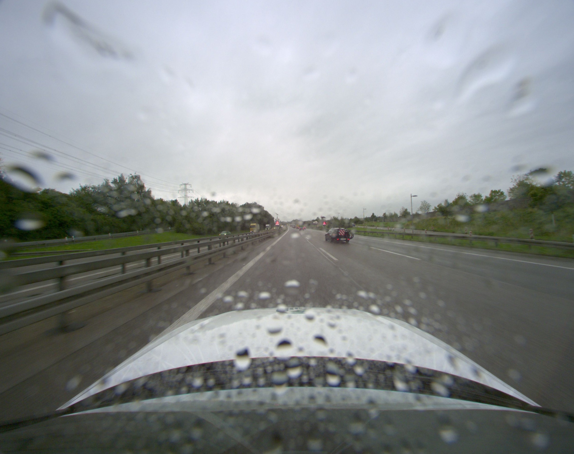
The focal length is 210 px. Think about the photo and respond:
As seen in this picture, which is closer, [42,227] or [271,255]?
[271,255]

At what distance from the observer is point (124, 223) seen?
58.9m

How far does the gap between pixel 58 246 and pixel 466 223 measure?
63730 mm

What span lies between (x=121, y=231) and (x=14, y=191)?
20.9 meters

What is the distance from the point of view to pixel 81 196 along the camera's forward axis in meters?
52.2

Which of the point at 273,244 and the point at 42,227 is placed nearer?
the point at 273,244

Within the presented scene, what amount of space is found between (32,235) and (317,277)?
50.9 m

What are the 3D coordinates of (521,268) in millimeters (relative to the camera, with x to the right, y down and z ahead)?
(8052, 1465, 7491)

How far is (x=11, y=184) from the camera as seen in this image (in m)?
30.8

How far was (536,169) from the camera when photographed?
3998 cm

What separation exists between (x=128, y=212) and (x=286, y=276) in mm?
71208

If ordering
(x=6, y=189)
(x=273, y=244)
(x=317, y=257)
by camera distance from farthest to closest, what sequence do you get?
(x=6, y=189) → (x=273, y=244) → (x=317, y=257)

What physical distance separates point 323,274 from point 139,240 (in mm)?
45379

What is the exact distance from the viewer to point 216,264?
370 inches

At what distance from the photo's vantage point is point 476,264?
836 cm

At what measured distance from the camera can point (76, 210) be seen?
1747 inches

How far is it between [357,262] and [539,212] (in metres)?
35.1

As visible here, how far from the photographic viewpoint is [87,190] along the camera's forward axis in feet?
180

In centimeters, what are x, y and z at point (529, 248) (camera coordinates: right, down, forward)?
(1359, 127, 1223)

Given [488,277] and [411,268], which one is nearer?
[488,277]

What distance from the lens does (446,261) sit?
9218mm

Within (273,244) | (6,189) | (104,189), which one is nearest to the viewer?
(273,244)

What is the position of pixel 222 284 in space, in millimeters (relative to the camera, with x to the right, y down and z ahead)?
(-1894, 1592, 5892)
